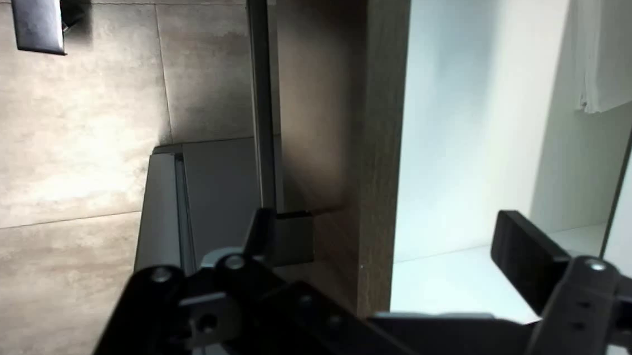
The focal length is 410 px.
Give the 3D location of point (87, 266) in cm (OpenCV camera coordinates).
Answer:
(-54.8, 21.3, 96.7)

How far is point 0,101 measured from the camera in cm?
80.7

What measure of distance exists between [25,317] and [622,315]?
1.19m

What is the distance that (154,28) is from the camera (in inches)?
33.77

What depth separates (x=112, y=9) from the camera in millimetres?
822

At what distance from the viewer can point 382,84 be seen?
0.18 metres

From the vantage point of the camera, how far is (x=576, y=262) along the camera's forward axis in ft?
0.40

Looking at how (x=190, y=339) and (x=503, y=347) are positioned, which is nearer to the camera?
(x=503, y=347)

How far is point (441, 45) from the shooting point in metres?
0.30

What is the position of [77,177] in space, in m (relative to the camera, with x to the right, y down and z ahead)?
(-0.531, -0.001, 0.899)

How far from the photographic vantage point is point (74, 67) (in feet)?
2.73

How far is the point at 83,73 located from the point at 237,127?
1.111ft

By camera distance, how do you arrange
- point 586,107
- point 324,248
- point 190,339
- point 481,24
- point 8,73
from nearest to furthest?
1. point 190,339
2. point 324,248
3. point 481,24
4. point 586,107
5. point 8,73

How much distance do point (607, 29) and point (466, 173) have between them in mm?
152

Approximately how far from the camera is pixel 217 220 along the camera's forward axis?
0.56 m

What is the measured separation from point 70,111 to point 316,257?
79.8 centimetres

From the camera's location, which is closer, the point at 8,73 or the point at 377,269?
the point at 377,269

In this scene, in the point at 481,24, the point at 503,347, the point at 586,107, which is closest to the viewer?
the point at 503,347

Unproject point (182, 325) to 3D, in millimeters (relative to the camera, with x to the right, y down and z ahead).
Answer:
(-36, 40, 109)

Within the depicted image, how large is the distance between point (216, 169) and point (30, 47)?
0.37 meters

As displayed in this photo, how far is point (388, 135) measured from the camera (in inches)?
7.34

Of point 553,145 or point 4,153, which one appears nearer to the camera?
point 553,145
